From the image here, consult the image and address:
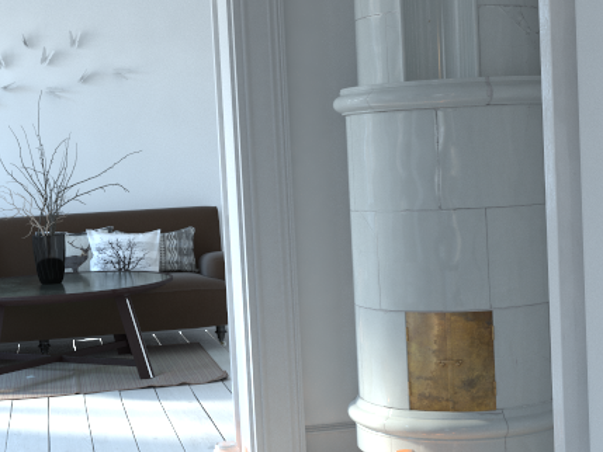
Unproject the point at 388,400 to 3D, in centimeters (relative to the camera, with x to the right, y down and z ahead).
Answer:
(28, 56, 398)

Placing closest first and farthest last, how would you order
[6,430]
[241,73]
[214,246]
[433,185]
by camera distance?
[433,185] → [241,73] → [6,430] → [214,246]

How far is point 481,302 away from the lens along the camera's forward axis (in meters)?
3.84

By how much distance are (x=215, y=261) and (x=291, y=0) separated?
3402mm

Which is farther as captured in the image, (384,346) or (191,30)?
(191,30)

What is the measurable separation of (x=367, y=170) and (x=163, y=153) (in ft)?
14.4

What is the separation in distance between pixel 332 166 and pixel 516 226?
0.79 meters

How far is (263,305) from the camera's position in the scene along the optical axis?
429 centimetres

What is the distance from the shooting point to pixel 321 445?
173 inches

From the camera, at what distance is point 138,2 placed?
8138 mm

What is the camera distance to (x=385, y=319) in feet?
13.0

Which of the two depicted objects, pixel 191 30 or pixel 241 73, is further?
pixel 191 30

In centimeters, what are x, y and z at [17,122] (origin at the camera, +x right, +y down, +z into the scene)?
(-182, -66, 801)

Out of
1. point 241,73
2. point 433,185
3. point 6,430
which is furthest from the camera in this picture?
point 6,430

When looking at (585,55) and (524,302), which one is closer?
(585,55)

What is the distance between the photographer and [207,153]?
27.1 ft

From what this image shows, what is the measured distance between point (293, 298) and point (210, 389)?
1.98 meters

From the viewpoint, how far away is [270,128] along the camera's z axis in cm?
426

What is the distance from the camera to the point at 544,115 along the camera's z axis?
1620 mm

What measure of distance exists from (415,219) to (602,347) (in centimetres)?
235

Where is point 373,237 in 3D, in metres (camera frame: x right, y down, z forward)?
(0.23, 0.04, 3.98)

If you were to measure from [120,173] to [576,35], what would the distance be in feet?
22.2

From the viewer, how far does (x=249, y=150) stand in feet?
13.9
